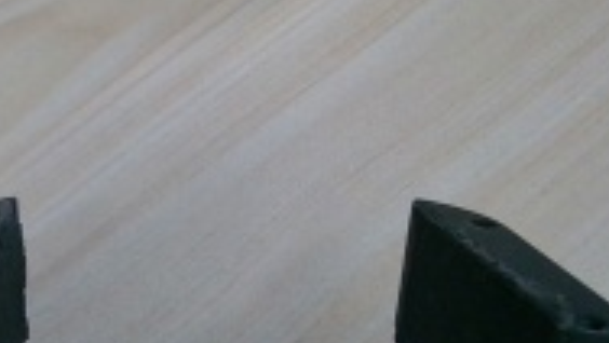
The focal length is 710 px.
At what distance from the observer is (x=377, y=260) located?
16.3 cm

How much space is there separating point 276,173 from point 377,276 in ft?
0.110

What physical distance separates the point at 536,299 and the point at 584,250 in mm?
99

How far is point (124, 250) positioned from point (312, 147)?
0.173 feet

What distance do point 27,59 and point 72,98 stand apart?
1.9 cm

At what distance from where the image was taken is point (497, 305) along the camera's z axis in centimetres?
8.6

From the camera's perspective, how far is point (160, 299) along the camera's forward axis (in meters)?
0.149

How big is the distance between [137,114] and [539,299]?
0.118 metres

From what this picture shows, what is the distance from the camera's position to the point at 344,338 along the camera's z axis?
152 millimetres

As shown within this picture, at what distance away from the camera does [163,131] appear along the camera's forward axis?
173 millimetres

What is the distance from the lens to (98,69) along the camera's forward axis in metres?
0.181

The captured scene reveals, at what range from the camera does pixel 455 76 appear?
0.638ft

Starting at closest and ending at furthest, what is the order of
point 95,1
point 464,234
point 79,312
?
point 464,234, point 79,312, point 95,1

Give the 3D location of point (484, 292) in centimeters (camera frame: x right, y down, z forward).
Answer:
(2.1, 1.4, 8.9)

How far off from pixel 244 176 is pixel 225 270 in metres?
0.025

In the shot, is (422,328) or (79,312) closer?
(422,328)

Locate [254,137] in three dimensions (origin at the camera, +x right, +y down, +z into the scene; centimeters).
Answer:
(-1.3, -0.8, 17.6)

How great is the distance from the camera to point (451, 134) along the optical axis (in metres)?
0.184

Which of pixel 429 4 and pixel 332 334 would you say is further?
pixel 429 4

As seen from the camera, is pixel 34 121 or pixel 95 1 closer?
pixel 34 121

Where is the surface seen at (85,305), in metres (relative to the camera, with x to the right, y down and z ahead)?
(-0.047, 0.029, 0.146)

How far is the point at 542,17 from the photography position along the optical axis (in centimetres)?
21.0

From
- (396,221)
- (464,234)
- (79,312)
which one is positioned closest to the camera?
(464,234)
